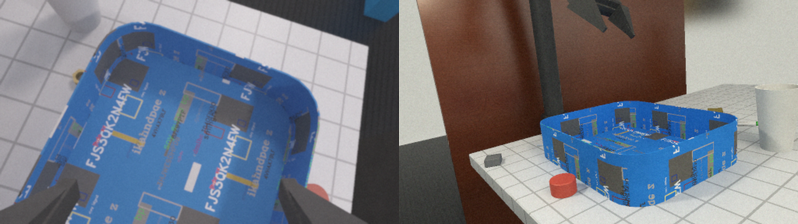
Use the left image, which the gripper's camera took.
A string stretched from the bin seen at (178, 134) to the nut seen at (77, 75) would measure 15.1 centimetres.
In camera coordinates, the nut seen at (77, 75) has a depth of 35.7 centimetres.
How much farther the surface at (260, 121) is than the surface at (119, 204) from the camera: 5.0 centimetres.
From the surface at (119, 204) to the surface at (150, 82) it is 15.7 centimetres.
